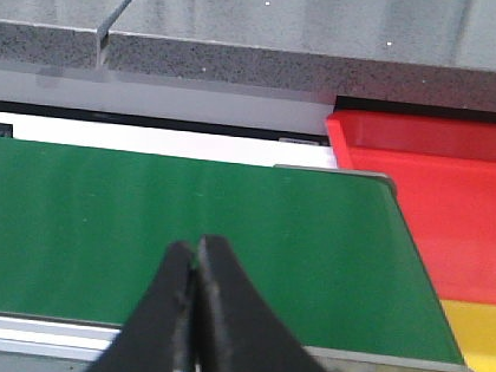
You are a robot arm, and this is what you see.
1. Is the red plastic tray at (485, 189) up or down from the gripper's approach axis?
down
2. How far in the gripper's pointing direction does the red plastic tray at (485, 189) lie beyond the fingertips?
34.3 centimeters
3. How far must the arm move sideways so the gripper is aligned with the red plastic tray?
24.8 centimeters right
